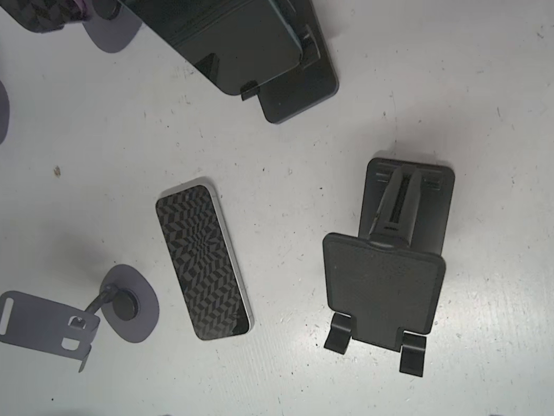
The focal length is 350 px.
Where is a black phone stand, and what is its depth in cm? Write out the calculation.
Location: (384, 267)
Endpoints: (324, 258), (444, 272)
Span in the image = √((444 − 324)² + (272 − 258)²) = 121 px
Actual span ≈ 6.7 cm
Distance from the camera = focal length × actual span ÷ span in the image = 350 × 6.7 ÷ 121 = 19.4 cm
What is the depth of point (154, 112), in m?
0.356
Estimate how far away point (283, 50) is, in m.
0.254
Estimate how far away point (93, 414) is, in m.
0.468
